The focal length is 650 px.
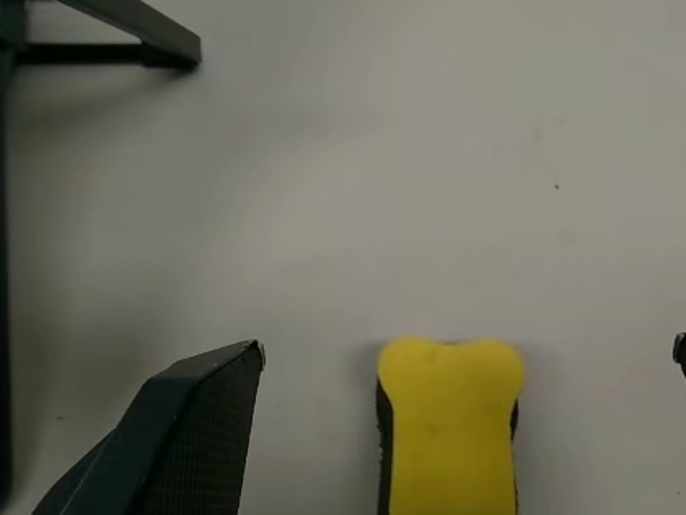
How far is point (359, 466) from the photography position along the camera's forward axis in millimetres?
149

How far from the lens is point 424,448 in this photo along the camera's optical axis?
138mm

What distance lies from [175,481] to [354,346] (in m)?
0.096

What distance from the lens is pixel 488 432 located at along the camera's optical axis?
0.139 m

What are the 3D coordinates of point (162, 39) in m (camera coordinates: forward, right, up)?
(0.169, -0.045, 0.054)

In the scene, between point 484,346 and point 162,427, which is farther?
point 484,346

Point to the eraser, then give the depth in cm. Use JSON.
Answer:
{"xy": [450, 492], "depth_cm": 13.4}

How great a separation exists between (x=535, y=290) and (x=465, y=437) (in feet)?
0.160

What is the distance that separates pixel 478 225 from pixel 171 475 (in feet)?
0.419

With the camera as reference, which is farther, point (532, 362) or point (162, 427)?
point (532, 362)

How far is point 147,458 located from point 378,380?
3.44 inches

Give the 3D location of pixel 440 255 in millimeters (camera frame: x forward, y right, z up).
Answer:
(173, 27, 1)

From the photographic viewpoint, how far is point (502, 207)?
0.181 metres

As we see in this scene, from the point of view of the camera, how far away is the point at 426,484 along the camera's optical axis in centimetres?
13.5

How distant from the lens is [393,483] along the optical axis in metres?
0.134

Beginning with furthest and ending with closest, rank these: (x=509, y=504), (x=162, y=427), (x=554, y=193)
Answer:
(x=554, y=193)
(x=509, y=504)
(x=162, y=427)

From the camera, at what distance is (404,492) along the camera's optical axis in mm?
134

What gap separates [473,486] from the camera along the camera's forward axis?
134mm
